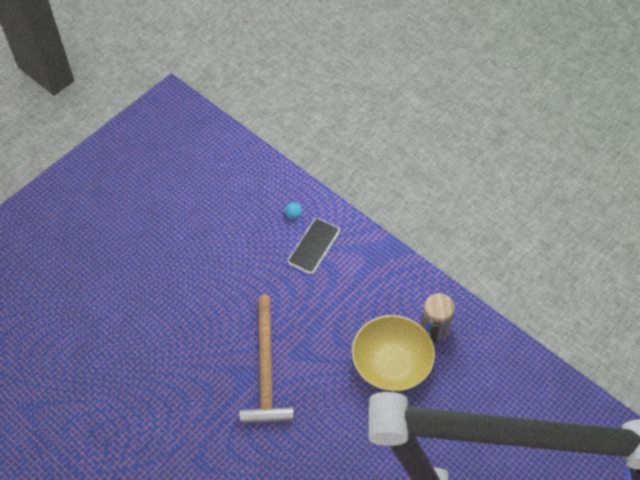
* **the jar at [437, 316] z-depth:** 1.96 m.
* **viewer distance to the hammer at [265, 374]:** 1.98 m.
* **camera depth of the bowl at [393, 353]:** 2.03 m.
